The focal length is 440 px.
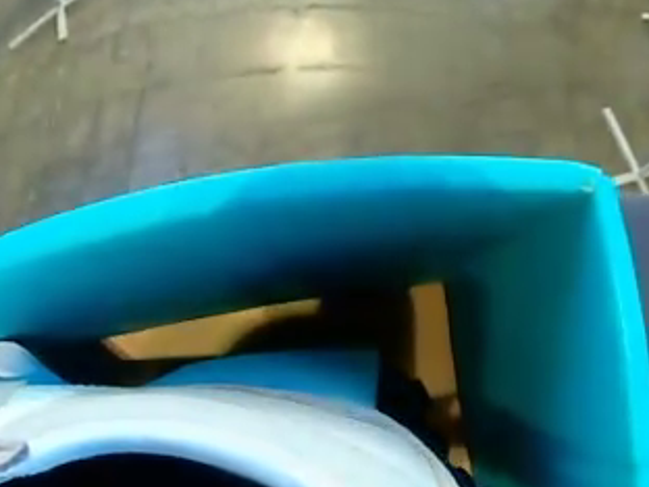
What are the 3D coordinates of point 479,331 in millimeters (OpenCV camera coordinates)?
(62, 35, 165)

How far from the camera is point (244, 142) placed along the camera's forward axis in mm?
1105

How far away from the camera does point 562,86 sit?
1158 millimetres

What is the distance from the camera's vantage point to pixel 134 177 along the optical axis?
1093mm

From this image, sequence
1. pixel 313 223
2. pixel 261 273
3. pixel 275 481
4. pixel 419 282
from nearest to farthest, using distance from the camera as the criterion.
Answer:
1. pixel 275 481
2. pixel 313 223
3. pixel 261 273
4. pixel 419 282

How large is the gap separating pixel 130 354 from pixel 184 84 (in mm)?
1126

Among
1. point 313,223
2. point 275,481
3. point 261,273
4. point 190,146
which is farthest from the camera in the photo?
point 190,146

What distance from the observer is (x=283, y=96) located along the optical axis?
1138 millimetres

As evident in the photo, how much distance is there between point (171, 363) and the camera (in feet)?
0.685

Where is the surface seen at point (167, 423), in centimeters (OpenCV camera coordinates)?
(-3.7, 3.6, 8.7)

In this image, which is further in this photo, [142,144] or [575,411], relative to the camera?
[142,144]

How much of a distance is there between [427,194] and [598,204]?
0.039 meters

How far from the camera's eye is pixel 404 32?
1.197 meters

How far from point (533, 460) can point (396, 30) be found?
4.260ft

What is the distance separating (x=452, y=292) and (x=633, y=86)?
4.870 feet

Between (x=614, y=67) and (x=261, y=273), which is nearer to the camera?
(x=261, y=273)

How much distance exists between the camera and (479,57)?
117.8cm

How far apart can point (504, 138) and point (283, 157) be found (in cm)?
58.0

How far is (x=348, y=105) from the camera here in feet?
3.700

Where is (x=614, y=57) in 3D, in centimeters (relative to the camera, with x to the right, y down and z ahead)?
(92.4, -72.4, 120.6)

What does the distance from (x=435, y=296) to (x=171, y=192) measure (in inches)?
6.23

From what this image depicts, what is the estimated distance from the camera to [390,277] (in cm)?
18.1

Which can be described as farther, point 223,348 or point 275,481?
point 223,348
